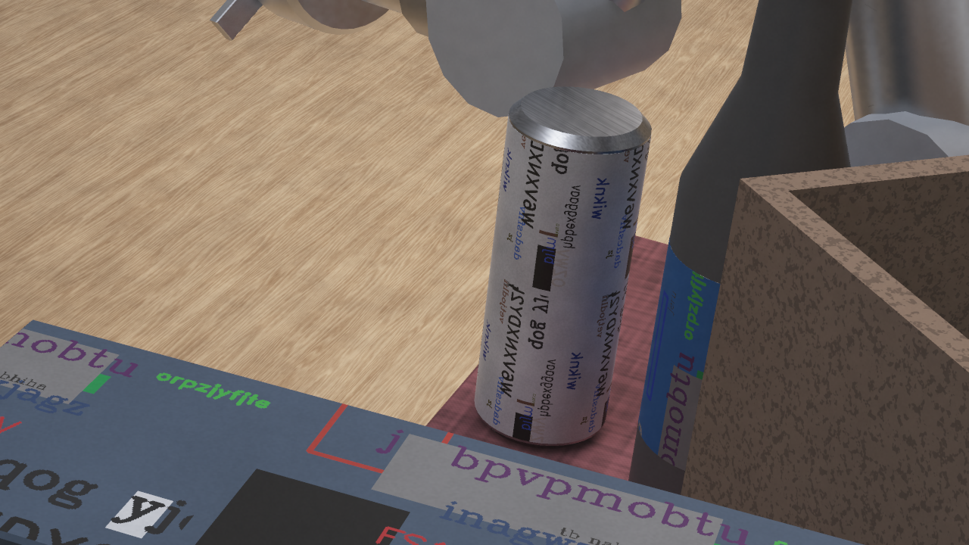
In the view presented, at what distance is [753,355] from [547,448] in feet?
0.960

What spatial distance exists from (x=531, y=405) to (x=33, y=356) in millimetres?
390

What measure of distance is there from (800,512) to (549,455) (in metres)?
0.297

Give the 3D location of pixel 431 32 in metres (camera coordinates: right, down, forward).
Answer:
(-0.021, -0.097, 0.742)

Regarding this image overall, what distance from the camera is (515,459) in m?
0.315

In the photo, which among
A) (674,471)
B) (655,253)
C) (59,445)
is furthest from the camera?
(655,253)

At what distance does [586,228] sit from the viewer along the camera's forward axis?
0.667m

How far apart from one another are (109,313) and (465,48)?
1.287 m

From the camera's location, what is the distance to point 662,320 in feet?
2.082

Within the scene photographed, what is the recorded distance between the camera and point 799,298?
0.411 meters

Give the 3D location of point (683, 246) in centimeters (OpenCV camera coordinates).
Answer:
(6.7, -0.9, 61.4)

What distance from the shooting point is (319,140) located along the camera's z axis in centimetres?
238.9

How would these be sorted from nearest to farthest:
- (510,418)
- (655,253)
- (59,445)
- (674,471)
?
(59,445), (674,471), (510,418), (655,253)

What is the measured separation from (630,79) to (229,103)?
60.3 cm

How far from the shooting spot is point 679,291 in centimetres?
62.0

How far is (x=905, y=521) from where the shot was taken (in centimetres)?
38.3

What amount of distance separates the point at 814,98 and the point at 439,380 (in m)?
1.335

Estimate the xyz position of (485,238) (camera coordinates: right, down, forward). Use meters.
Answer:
(0.001, -0.040, 2.193)

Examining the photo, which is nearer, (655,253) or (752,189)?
(752,189)

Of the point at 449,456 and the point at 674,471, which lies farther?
the point at 674,471

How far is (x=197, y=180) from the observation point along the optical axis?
2.250 meters

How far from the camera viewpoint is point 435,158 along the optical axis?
2377 mm

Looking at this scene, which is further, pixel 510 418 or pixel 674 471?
pixel 510 418
